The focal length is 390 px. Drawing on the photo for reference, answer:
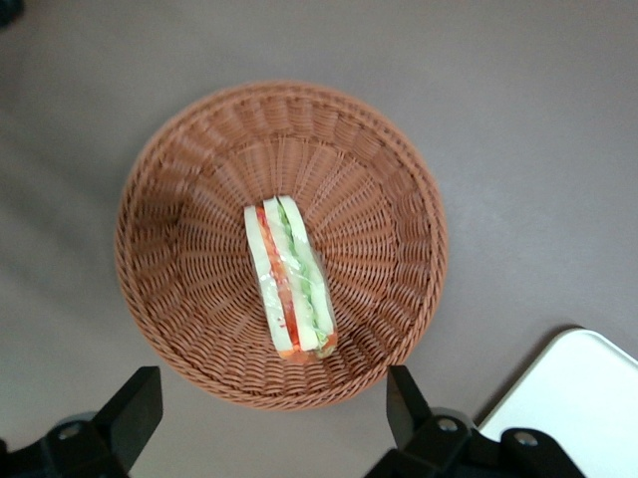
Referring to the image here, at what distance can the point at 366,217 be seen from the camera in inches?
14.65

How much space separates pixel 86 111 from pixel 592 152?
49.3 cm

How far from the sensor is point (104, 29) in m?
0.361

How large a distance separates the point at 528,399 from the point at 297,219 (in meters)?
0.314

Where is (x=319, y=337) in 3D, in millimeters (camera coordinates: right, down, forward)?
(-2, 65, 272)

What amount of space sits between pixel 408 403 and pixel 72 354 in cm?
42.1

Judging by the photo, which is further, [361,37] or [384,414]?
[384,414]

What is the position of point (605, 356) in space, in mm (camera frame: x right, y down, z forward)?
(297, 117, 401)

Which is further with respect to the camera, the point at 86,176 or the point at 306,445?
the point at 306,445

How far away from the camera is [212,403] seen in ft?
1.374

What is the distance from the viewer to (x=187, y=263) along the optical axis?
0.383 m

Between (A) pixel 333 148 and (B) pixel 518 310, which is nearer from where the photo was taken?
(A) pixel 333 148

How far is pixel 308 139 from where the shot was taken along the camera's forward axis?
1.185ft

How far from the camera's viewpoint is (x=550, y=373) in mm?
404

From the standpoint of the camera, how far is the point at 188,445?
1.402 feet

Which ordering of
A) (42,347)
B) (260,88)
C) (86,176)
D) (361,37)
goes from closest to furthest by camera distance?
(260,88), (361,37), (86,176), (42,347)

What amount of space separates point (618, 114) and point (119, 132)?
48.1cm

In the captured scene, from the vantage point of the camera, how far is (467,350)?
0.406 meters

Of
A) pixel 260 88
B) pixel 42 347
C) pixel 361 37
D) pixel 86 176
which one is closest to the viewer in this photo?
pixel 260 88

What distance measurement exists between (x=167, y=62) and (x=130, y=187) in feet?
0.431

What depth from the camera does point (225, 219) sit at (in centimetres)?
37.4

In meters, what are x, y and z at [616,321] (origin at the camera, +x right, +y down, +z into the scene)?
(0.306, 0.080, 0.399)

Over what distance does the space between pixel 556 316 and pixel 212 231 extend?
0.361m
